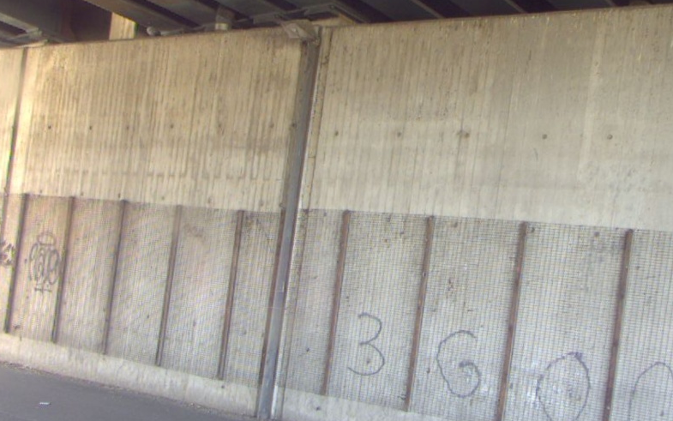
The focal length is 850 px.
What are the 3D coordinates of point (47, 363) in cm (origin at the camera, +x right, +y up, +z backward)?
(-410, -210, -1208)

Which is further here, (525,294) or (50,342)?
(50,342)

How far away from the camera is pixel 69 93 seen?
1270cm

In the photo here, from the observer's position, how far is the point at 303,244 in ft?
32.6

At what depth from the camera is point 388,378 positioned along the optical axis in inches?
353

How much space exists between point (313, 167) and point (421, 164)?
145cm

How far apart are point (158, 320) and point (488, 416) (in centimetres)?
475

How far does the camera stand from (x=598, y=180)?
805cm

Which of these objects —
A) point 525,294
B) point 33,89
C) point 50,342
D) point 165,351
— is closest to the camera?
point 525,294

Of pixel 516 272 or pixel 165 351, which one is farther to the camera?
pixel 165 351

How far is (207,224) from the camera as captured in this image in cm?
1074

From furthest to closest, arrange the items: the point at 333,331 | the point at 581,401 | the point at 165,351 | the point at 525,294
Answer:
the point at 165,351
the point at 333,331
the point at 525,294
the point at 581,401

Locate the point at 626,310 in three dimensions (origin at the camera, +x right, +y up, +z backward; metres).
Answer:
(2.68, -0.89, -7.65)

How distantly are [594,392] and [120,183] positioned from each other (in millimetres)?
7023

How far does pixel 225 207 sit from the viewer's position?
10.6 meters

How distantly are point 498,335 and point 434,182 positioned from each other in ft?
5.76

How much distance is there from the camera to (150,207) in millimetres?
11438

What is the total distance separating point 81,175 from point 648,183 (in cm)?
787

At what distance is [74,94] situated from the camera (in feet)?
41.3

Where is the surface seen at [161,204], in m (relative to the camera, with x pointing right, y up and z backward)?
(-2.26, 0.05, -11.25)

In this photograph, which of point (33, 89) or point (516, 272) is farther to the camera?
point (33, 89)

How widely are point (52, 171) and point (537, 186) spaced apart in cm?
738

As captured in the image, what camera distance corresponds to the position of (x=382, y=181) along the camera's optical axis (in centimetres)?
940
